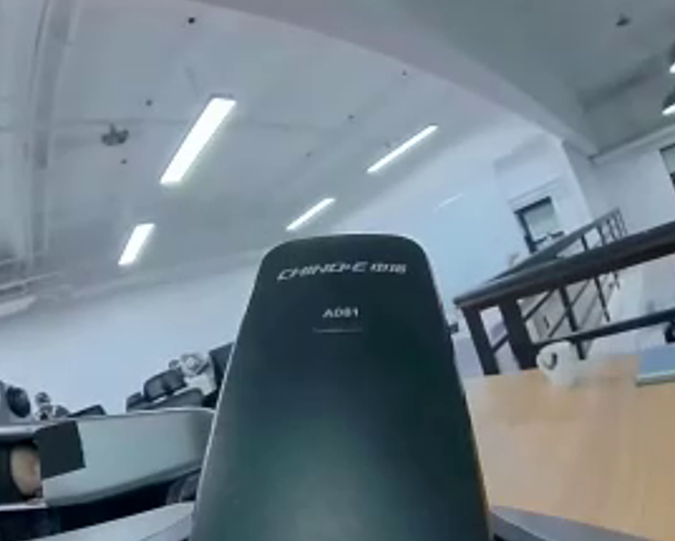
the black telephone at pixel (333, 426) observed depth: 8.3 cm
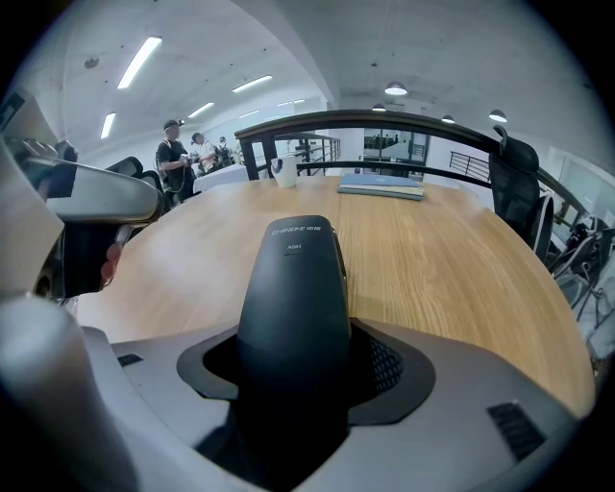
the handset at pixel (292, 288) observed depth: 8.4 cm
